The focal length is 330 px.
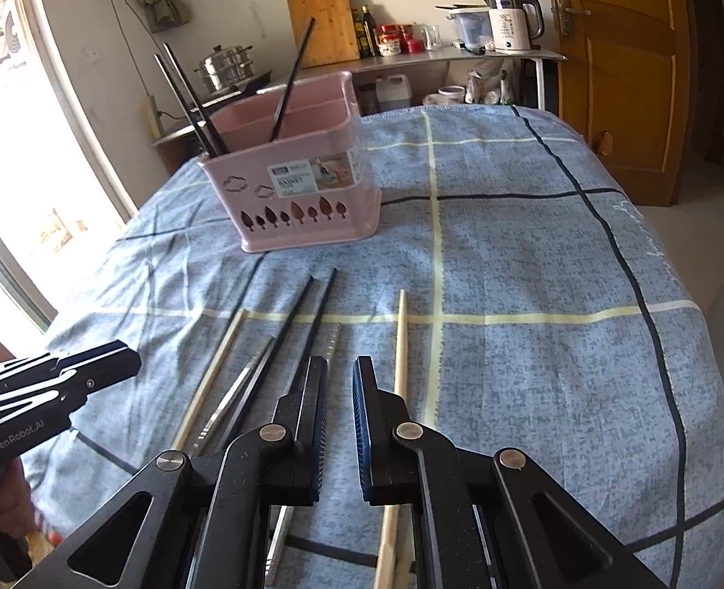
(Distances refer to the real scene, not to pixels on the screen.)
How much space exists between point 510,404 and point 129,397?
0.958 ft

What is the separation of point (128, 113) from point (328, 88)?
4.815 ft

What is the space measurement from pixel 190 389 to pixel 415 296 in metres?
0.18

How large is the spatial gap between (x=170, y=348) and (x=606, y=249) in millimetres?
387

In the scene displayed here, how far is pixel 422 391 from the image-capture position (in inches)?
7.47

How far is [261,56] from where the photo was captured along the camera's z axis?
134.8 centimetres

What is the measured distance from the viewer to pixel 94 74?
84.9cm

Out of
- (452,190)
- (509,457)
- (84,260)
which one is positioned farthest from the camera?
(84,260)

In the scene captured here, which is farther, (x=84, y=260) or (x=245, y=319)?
(x=84, y=260)

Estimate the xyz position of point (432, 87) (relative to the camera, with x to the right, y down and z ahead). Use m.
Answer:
(0.364, -1.005, 1.376)

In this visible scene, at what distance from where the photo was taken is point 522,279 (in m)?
0.23

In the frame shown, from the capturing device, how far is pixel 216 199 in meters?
0.44

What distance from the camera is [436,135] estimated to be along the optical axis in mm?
440

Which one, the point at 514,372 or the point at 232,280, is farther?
the point at 232,280

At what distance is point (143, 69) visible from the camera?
1.09m

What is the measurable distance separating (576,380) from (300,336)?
7.58 inches

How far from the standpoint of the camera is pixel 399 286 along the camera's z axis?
0.823ft

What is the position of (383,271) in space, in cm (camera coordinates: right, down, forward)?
(1.8, -1.9, 26.8)

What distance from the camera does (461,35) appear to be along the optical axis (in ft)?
3.47

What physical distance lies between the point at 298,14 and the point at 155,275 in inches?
60.64

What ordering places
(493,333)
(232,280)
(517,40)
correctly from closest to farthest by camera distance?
1. (493,333)
2. (232,280)
3. (517,40)

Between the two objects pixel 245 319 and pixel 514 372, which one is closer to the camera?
pixel 514 372

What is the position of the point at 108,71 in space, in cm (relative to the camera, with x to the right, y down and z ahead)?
(-113.1, -101.4, 90.9)
